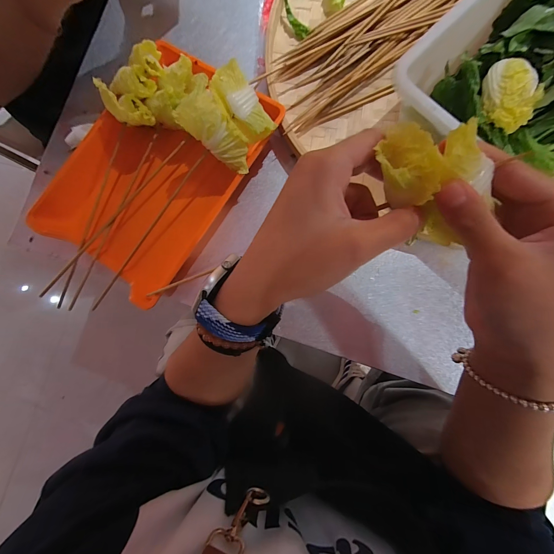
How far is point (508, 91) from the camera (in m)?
0.253
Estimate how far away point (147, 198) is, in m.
0.325
